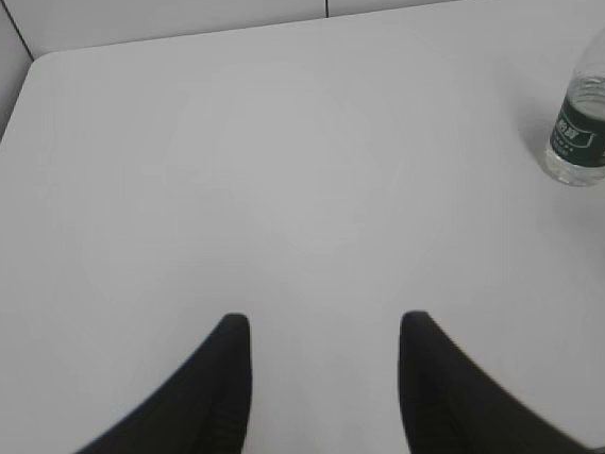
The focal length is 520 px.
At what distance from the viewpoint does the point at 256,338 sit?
391 mm

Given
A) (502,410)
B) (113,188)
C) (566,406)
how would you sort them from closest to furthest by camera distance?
(502,410)
(566,406)
(113,188)

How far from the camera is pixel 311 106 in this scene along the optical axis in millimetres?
569

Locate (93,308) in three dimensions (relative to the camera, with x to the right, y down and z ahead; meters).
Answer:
(-0.163, 0.063, 0.418)

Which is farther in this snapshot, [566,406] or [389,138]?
[389,138]

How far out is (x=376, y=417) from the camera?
34.6 centimetres

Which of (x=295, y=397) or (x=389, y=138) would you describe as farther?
(x=389, y=138)

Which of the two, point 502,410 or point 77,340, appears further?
point 77,340

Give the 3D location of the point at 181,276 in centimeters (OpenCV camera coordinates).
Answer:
(-9.9, 4.1, 43.2)

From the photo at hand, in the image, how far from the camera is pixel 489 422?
7.6cm

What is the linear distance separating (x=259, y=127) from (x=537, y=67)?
32.5cm

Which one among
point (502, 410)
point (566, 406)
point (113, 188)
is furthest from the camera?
point (113, 188)

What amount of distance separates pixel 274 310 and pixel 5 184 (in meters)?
0.311

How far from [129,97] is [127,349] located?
1.074ft

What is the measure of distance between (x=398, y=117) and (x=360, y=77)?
3.37 inches

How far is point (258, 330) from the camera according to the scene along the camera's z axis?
39.5cm

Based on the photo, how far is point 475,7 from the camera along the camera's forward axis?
2.241 ft

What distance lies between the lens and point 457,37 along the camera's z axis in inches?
25.17

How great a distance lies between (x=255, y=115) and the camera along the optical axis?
56.6 centimetres

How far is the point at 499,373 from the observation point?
14.13 inches

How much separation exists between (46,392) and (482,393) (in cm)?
36.8

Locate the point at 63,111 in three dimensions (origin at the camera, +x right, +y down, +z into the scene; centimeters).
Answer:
(-26.9, -13.1, 59.5)

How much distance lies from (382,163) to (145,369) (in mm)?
278
